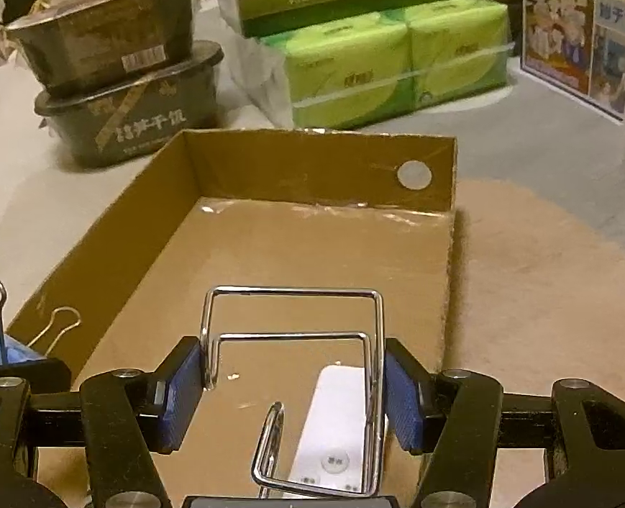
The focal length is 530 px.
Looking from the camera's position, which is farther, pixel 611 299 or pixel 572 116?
pixel 572 116

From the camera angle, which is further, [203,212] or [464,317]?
[203,212]

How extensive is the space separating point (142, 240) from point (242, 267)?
0.072m

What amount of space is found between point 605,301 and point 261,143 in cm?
26.4

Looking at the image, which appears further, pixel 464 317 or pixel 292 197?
pixel 292 197

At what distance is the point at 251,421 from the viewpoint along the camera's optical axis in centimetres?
27.1

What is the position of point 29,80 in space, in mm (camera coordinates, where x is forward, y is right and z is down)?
(818, -498, -301)

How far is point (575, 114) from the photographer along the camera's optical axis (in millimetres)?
490

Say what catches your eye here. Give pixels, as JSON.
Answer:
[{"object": "bent chrome wire rack", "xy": [292, 321]}]

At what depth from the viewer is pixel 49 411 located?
84 mm

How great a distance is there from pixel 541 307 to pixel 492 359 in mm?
52

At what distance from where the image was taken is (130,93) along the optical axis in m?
0.477

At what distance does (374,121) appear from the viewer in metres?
0.513

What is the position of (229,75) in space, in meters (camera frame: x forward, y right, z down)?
(0.616, -0.099, -0.214)

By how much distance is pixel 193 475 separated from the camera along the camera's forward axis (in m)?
0.247

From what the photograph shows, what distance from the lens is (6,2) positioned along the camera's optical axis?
1151 millimetres

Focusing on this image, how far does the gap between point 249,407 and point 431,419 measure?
0.195 meters

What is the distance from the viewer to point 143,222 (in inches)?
14.23
